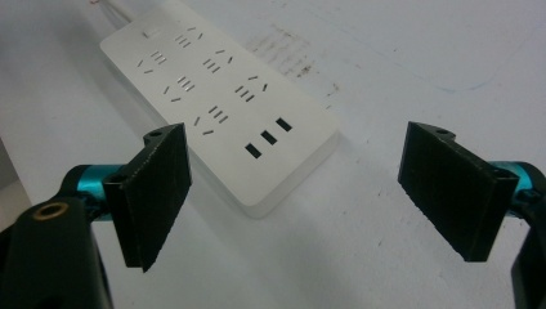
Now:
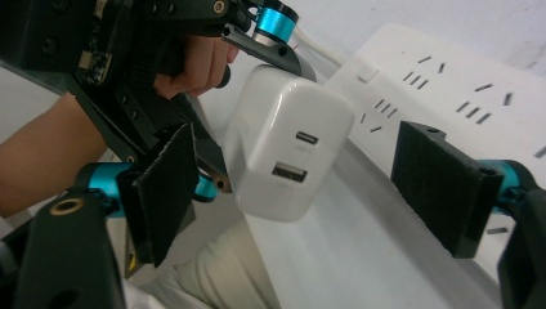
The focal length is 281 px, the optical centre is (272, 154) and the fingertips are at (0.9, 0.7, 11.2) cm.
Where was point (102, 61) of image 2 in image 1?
out of view
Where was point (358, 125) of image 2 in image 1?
[136, 68]
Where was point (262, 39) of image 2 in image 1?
out of view
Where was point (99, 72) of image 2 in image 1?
out of view
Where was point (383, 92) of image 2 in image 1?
[159, 45]
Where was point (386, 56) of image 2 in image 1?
[166, 21]
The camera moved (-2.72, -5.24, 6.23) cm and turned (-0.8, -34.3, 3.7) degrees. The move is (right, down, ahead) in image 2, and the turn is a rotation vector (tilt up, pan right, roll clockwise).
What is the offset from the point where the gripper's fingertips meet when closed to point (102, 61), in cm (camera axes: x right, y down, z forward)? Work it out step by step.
In image 1: out of view, so can't triangulate
Depth ~ 13.9 cm
Right of the camera = (x - centre x) * depth / focal length = (102 - 272) * 13.9 / 281 = -8.4 cm
Down from the camera = (y - centre y) * depth / focal length = (61 - 154) * 13.9 / 281 = -4.6 cm
Offset = (right, down, depth) - fingertips = (-8.4, -4.6, 13.9) - (0.9, 0.7, 11.2) = (-9.3, -5.3, 2.7) cm
Is that point where the fingertips would close? no
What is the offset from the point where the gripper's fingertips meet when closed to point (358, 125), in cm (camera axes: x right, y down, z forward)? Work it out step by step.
In image 1: (136, 68)
Lens distortion: small
With the camera's turn undone = (136, 68) rotated by (0.8, 34.3, -3.7) degrees = (309, 75)
Disparity in y = 75 - 125 = -50 px
Pixels from centre = 75 - 154 = -79 px
Depth = (focal length * move down - pixels from centre * move ahead) / disparity = (281 * (-5.24) - (-79) * 6.23) / (-50) = (-1472.44 - (-492.17)) / (-50) = -980.27 / (-50) = 19.6 cm
Right of the camera = (x - centre x) * depth / focal length = (358 - 272) * 19.6 / 281 = 6.0 cm
Down from the camera = (y - centre y) * depth / focal length = (125 - 154) * 19.6 / 281 = -2.0 cm
Offset = (right, down, depth) - fingertips = (6.0, -2.0, 19.6) - (0.9, 0.7, 11.2) = (5.1, -2.7, 8.4) cm
Is that point where the fingertips would close? no
